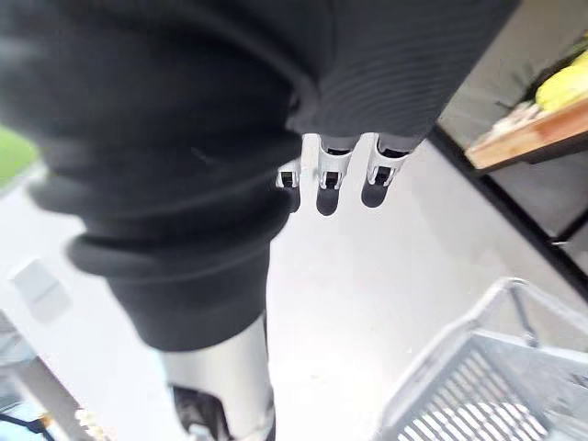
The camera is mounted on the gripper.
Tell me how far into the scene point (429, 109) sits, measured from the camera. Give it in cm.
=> 7.6 centimeters
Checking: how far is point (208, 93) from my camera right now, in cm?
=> 5.1 centimeters
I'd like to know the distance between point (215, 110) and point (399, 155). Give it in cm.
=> 10.4 centimeters
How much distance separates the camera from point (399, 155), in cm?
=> 13.2 centimeters
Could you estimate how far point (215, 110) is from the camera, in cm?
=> 5.3 centimeters
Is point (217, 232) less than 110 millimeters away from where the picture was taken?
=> yes
